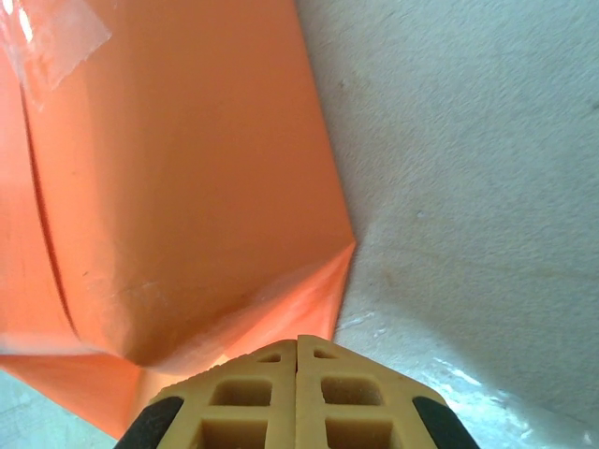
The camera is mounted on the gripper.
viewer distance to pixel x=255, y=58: 0.100 metres
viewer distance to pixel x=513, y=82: 0.080 metres
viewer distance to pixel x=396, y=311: 0.104 metres
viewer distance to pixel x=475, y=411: 0.093 metres
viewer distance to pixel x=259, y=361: 0.079 metres
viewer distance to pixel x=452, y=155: 0.090 metres
